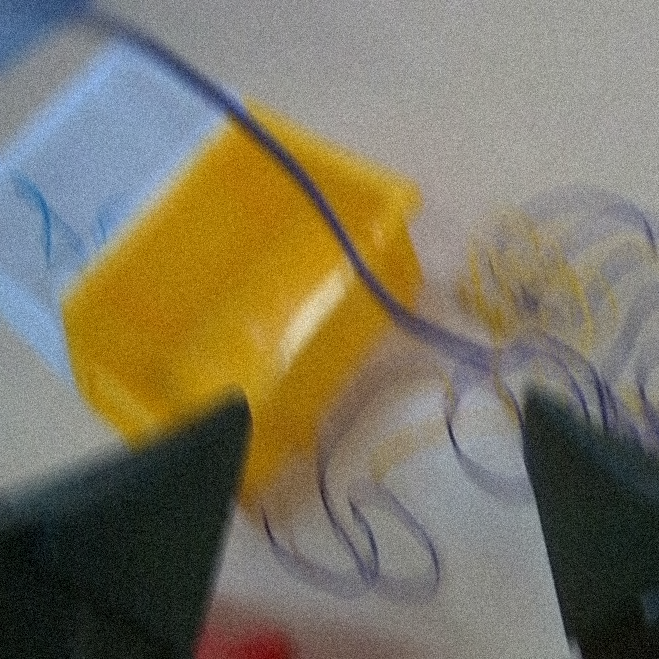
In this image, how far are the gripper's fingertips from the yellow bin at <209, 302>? approximately 21.3 cm
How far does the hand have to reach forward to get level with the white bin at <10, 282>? approximately 14.6 cm
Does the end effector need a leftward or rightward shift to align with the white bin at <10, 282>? left
